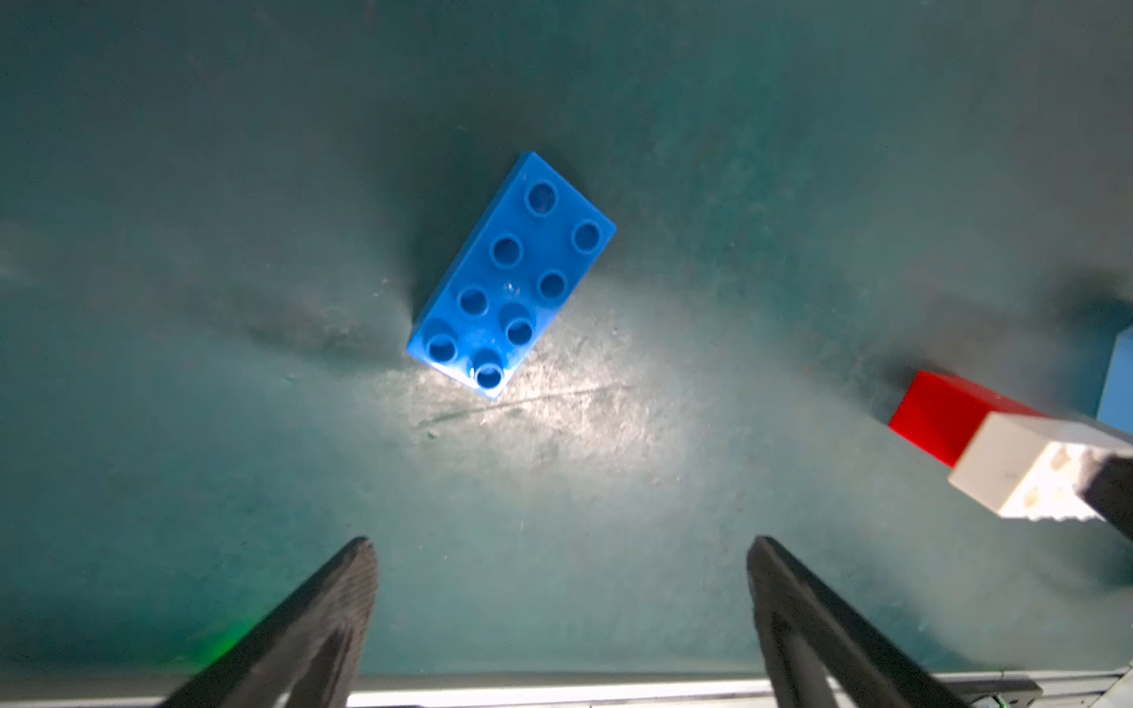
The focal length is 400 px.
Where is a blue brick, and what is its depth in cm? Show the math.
Location: (511, 269)
Endpoints: (447, 375), (573, 186)
Apparent size = √((573 - 447)² + (375 - 186)²) = 227 px
True size ≈ 6.1 cm
Distance from the camera = focal length · true size / apparent size = 400 · 6.1 / 227 = 10.7 cm
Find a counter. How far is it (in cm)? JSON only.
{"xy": [582, 441], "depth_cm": 16.1}
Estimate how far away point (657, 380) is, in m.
0.158
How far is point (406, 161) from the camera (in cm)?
11.1
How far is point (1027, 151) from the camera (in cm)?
15.6
